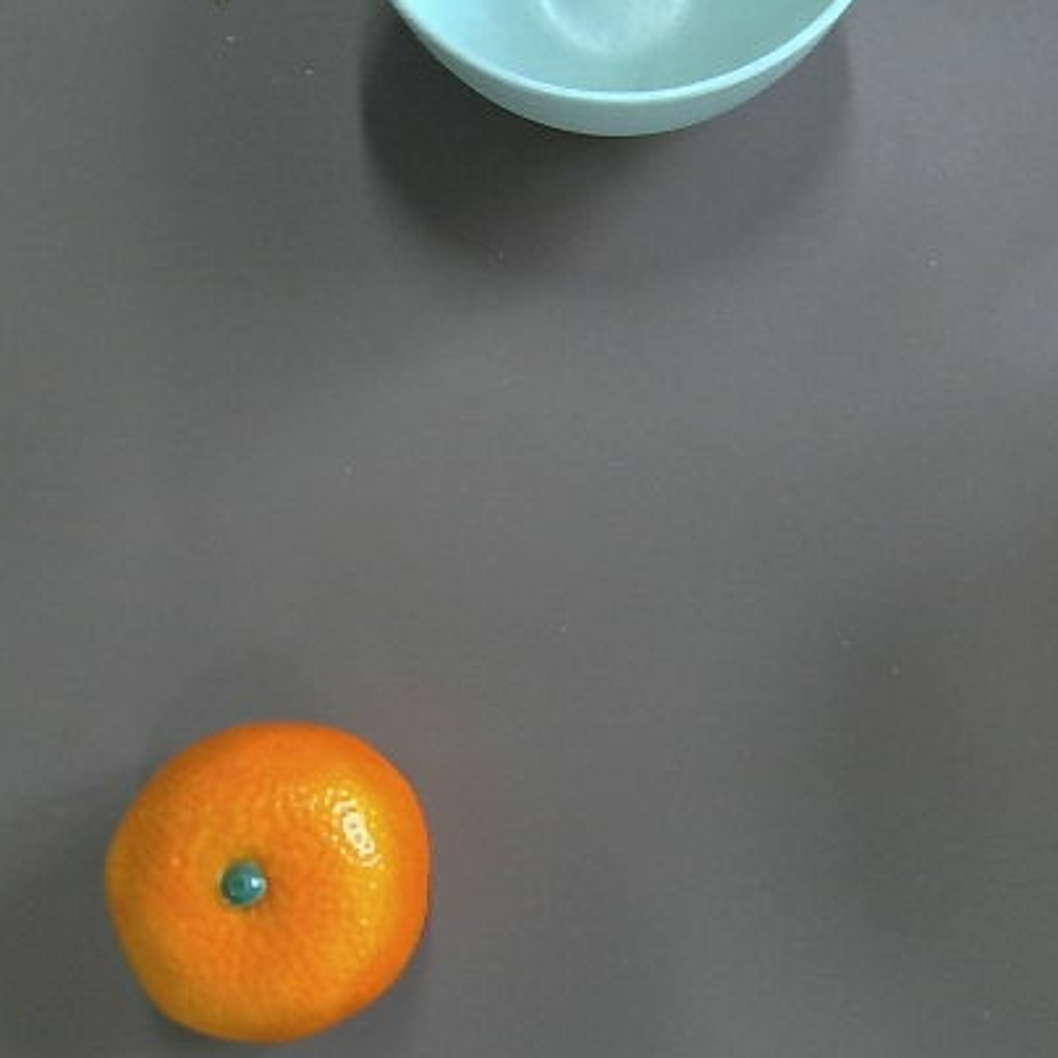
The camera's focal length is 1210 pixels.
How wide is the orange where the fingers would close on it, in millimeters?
Around 71 mm.

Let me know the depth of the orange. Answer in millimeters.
Around 258 mm.

